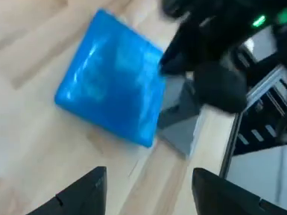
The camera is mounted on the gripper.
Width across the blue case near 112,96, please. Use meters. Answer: 0.141 m
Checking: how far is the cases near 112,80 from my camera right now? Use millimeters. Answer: 322 mm
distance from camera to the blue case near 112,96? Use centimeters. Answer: 31.8 cm
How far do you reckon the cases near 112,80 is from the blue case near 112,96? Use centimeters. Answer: 2.3 cm
